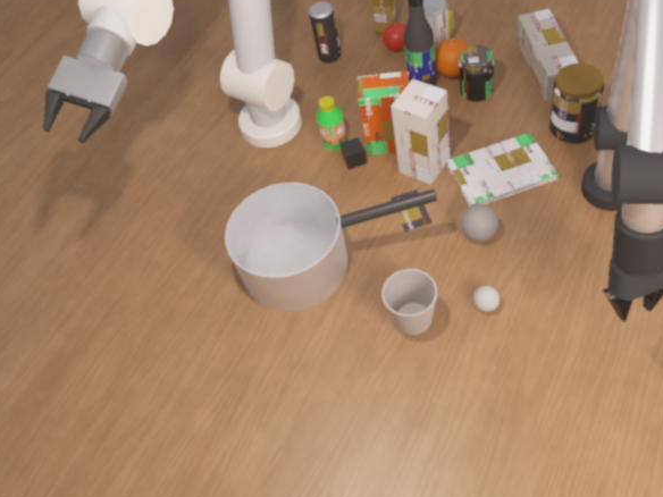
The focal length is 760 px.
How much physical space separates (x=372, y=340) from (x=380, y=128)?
42.3cm

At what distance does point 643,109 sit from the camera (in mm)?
914

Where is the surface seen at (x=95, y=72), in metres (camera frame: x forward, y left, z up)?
(1.149, 0.360, 0.270)

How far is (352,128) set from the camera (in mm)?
1557

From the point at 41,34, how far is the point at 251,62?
0.790m

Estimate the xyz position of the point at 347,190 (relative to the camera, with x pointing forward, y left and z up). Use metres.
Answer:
(1.465, -0.032, 0.114)

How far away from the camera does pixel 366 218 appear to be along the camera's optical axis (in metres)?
1.273

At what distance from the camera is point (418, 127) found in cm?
132.6

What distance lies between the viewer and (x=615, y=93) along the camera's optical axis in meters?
1.155

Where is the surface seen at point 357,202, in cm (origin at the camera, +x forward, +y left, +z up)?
(144.4, -4.9, 8.8)

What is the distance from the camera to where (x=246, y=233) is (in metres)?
1.383

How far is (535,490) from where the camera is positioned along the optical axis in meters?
1.094

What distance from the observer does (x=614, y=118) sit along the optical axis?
119.1cm

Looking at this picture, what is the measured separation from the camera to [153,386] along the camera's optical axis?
128.6cm
